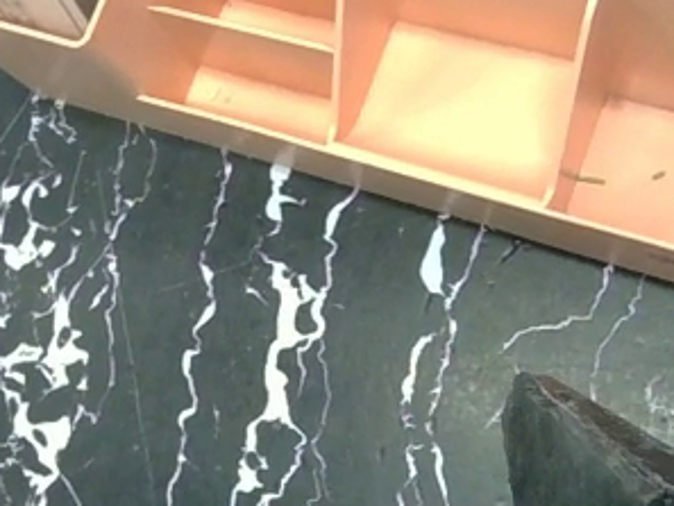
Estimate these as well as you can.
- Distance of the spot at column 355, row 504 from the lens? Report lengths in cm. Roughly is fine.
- roughly 36 centimetres
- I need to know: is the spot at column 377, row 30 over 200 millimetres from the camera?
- yes
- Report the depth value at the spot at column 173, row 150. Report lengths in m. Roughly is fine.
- roughly 0.42 metres
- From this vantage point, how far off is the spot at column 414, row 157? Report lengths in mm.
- roughly 363 millimetres
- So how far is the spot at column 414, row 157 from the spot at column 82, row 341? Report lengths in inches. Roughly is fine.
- roughly 6 inches
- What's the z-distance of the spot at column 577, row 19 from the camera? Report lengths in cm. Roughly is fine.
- roughly 32 centimetres
